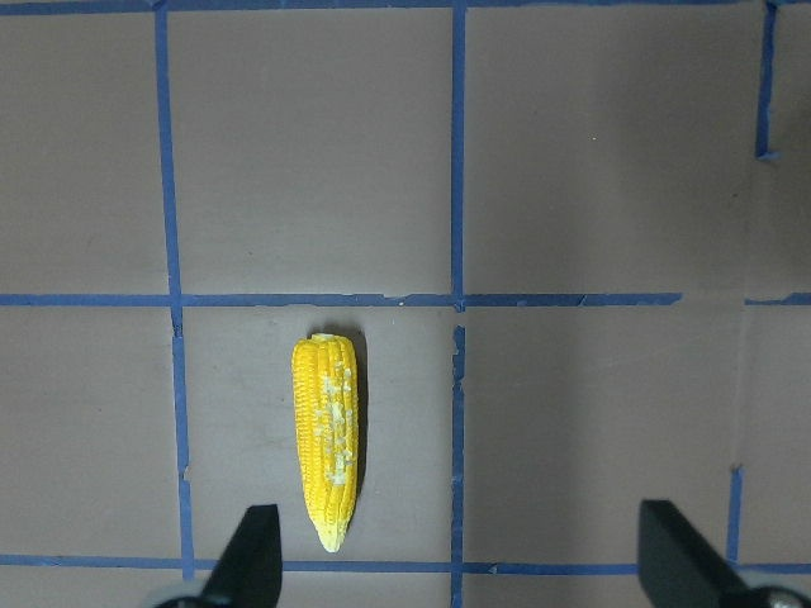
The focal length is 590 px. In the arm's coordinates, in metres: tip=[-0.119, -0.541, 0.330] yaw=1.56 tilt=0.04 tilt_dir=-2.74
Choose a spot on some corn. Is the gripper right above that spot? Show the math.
Corn: at (325, 367)
Spot straight below the gripper: (433, 344)
Error right in the picture ≈ -0.085 m
Error up in the picture ≈ -0.010 m
Picture right, in the arm's axes = (cos(yaw), sin(yaw)) = (cos(1.56), sin(1.56)) = (0.011, 1.000)
Picture up, in the arm's axes = (-sin(yaw), cos(yaw)) = (-1.000, 0.011)
Move = error right * picture right + error up * picture up = -0.085 * (0.011, 1.000) + (-0.010) * (-1.000, 0.011) = (0.009, -0.085) m
New position = tip + move = (-0.119, -0.541) + (0.009, -0.085) = (-0.110, -0.626) m
Length of the move = sqrt(0.009^2 + (-0.085)^2) = 0.085 m
Lined up (within 0.02 m)? 0.085 >= 0.02, so no
